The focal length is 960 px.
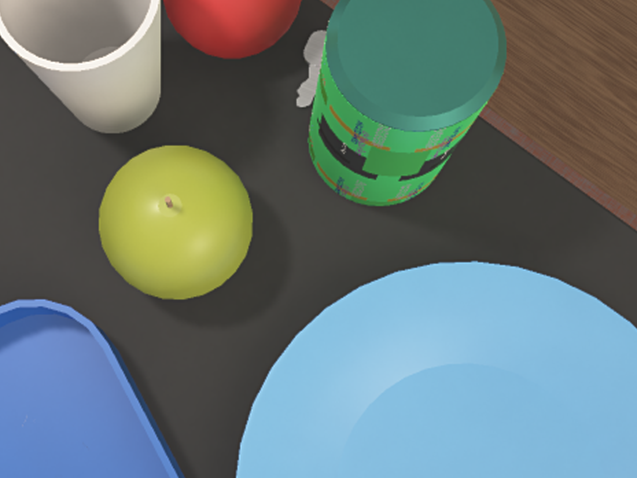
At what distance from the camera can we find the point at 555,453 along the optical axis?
1.456ft

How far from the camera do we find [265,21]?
0.43 metres

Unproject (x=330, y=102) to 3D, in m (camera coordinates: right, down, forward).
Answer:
(0.004, -0.053, 0.373)

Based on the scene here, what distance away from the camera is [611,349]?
44.5 cm

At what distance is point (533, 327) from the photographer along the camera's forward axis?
0.45 meters

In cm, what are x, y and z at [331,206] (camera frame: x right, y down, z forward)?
(0.6, -1.6, 46.4)

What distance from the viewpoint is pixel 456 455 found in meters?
0.44

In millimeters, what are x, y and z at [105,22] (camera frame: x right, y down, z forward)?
(-102, -103, 447)

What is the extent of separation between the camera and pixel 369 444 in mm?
439

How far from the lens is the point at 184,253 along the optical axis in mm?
396

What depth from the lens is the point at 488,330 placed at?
44.7cm

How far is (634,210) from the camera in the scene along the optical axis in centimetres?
128.0
